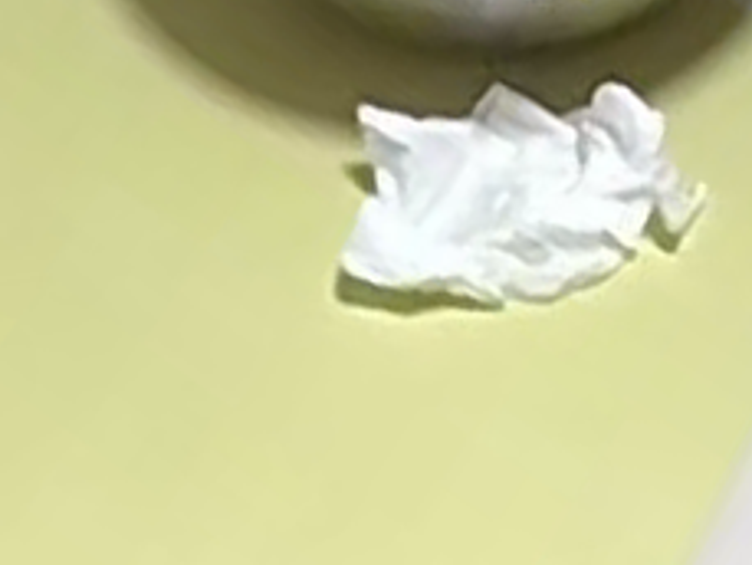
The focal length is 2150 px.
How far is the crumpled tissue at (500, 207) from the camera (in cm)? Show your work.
Opposite edges: (362, 200), (705, 192)
Physical span ≈ 8.5 cm
Span in the image = √((705 - 362)² + (200 - 192)²) = 343 px
Depth = focal length × physical span / span in the image = 2150 × 8.5 / 343 = 53.3 cm
